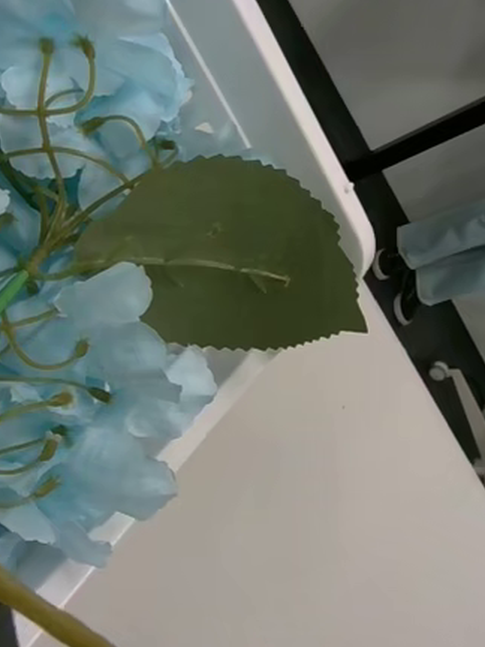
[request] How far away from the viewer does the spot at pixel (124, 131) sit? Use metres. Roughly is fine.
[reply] Somewhere near 0.20 m.
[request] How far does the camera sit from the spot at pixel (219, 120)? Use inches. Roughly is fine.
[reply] About 10 in.
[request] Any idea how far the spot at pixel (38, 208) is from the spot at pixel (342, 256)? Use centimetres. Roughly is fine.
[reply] 11 cm
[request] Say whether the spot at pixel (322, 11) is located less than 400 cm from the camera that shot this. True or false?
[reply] true
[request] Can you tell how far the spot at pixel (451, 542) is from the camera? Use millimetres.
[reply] That's 483 mm.
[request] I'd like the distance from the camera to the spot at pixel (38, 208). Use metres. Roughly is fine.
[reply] That's 0.20 m.
